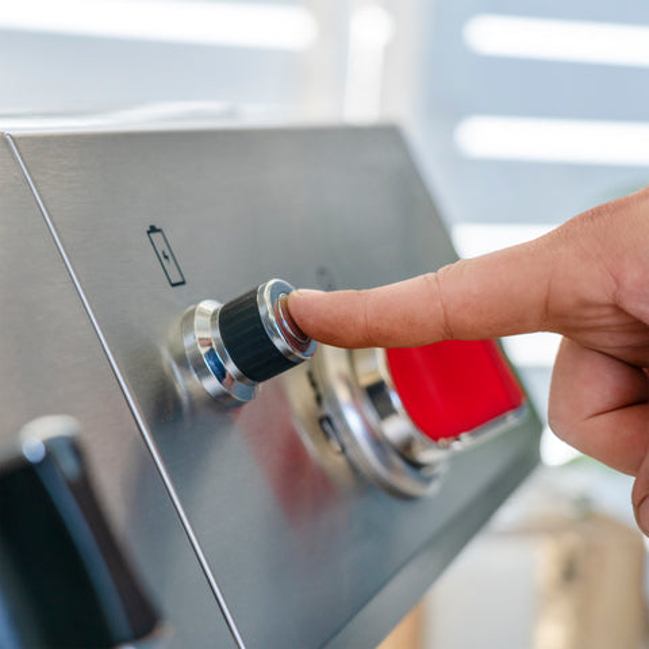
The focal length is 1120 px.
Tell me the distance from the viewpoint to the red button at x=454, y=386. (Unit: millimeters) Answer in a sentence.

The red button at x=454, y=386 appears at a camera distance of 361 millimeters.

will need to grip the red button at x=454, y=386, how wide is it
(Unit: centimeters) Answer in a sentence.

A grasp on the red button at x=454, y=386 requires a jaw opening of about 4 centimeters.

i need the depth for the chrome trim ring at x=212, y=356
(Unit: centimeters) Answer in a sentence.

Looking through the camera, the chrome trim ring at x=212, y=356 is about 30 centimeters away.

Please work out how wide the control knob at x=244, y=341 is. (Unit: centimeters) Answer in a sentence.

The estimated width of the control knob at x=244, y=341 is 3 centimeters.

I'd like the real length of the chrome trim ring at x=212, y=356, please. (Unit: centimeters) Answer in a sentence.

In real life, the chrome trim ring at x=212, y=356 is about 3 centimeters long.

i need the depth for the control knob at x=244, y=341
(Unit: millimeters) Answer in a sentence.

Seen from the camera, the control knob at x=244, y=341 lies at a depth of 304 millimeters.

